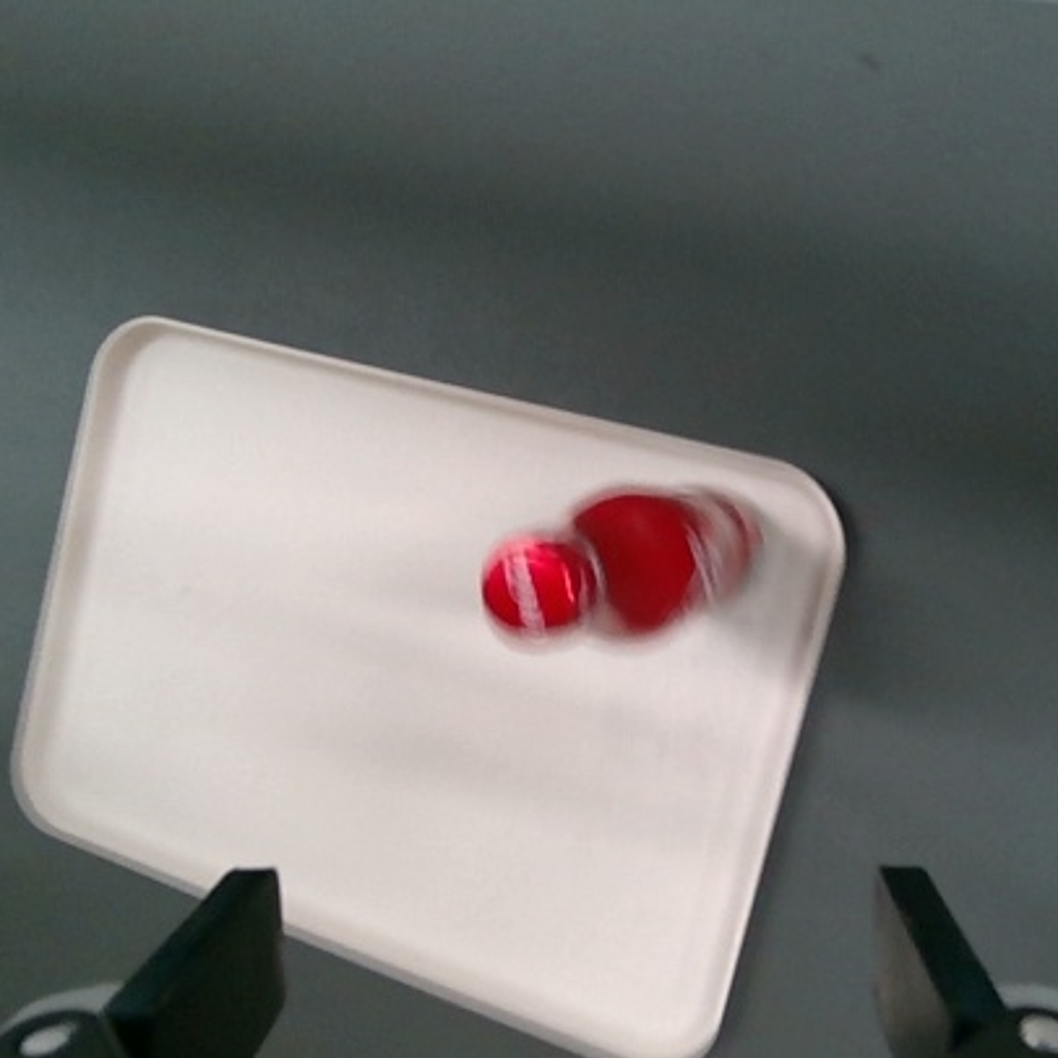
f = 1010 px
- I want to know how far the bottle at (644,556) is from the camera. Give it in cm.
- 30.1 centimeters
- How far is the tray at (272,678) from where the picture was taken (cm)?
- 48.7 centimeters
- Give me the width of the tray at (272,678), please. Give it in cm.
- 27.4 centimeters
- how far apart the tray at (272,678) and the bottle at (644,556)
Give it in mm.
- 264 millimeters
